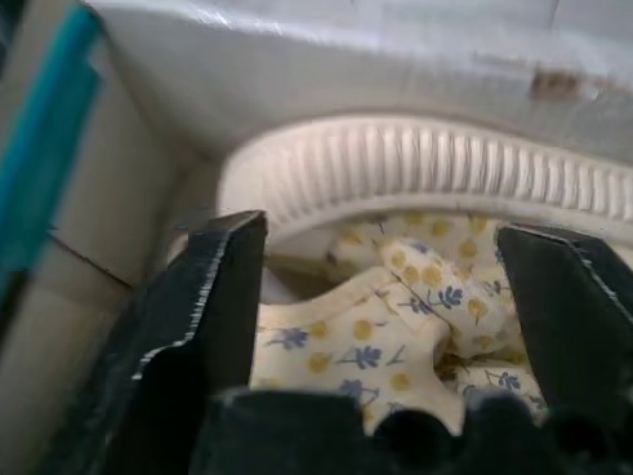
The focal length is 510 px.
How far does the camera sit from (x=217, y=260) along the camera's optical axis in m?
0.072

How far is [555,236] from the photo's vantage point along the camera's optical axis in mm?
80

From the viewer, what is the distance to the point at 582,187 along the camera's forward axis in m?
0.145

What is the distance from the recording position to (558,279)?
3.00 inches

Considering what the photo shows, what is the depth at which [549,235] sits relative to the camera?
0.082 meters

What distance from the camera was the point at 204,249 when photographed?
2.93 inches

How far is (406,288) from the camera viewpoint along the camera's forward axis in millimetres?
145

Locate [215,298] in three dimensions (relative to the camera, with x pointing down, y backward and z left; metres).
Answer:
(0.008, -0.067, 0.013)

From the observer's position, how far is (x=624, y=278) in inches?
2.67

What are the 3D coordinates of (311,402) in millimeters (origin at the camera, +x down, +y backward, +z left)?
(19, -59, 1)

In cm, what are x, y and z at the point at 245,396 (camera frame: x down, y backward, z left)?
(1.8, -5.9, 0.8)

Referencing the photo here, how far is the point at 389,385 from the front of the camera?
0.137 meters

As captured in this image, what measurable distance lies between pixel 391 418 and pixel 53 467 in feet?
0.125
